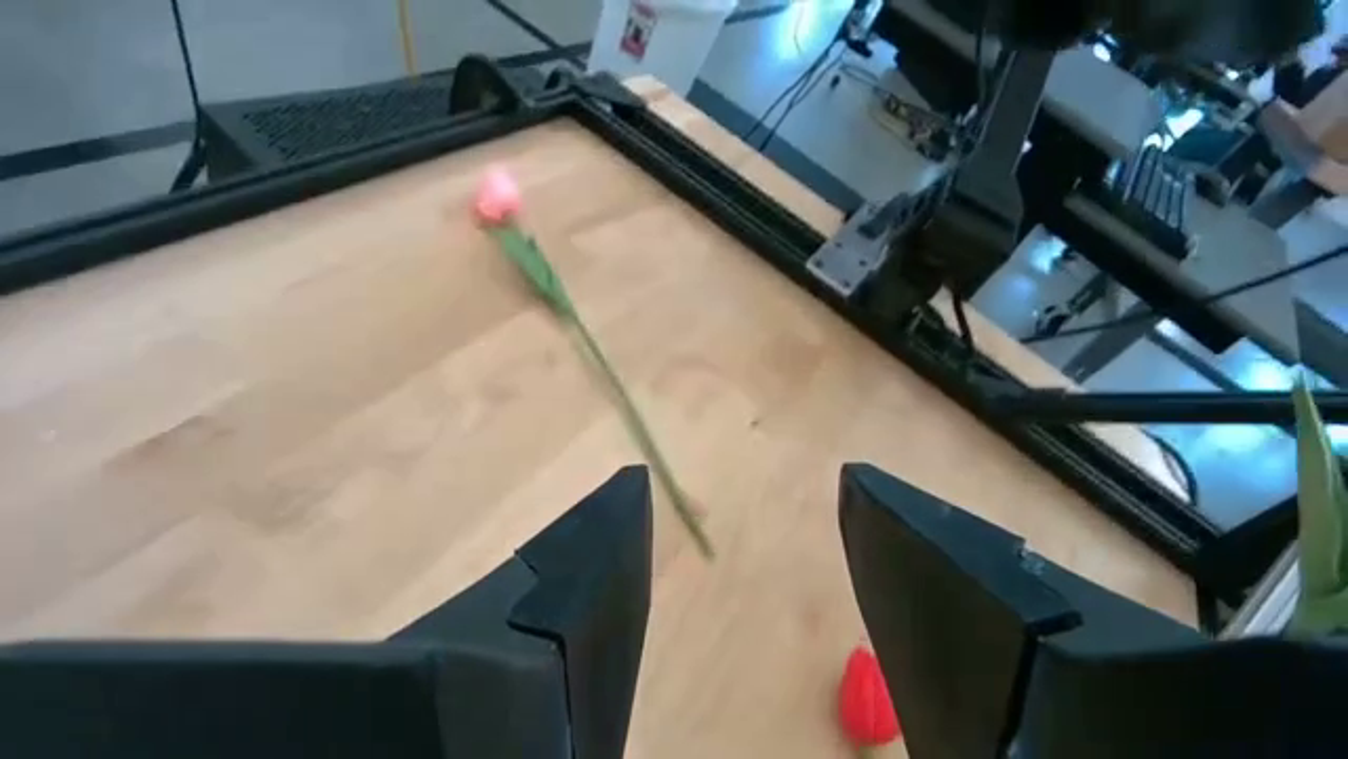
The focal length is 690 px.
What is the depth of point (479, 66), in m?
0.613
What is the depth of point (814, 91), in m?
3.520
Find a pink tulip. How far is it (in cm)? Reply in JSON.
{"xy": [498, 203], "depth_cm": 52.3}
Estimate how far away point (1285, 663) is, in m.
0.036
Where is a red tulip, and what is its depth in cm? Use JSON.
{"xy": [868, 717], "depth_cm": 35.9}
